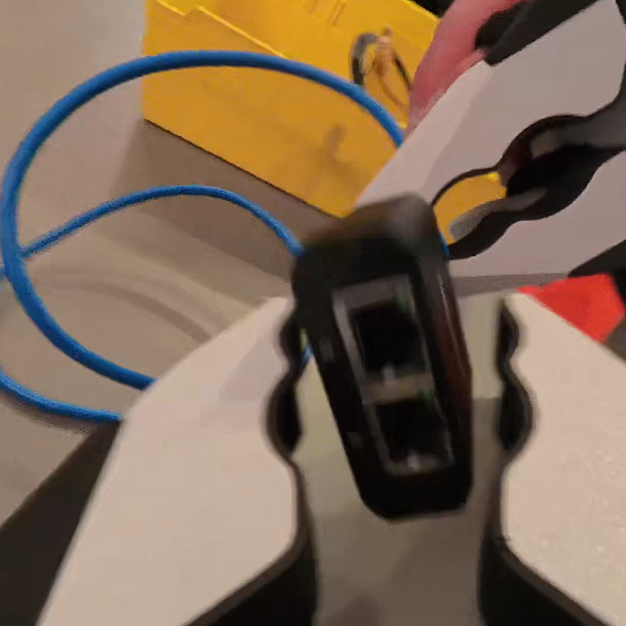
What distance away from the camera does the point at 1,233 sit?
278 mm

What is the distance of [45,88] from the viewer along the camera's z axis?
46.3 cm

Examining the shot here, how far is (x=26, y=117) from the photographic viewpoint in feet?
1.442

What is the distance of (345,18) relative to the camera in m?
0.573

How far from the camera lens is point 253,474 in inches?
3.26

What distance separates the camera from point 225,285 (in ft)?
1.326

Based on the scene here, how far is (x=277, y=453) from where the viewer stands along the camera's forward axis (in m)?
0.089

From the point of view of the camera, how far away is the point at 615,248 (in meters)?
0.172
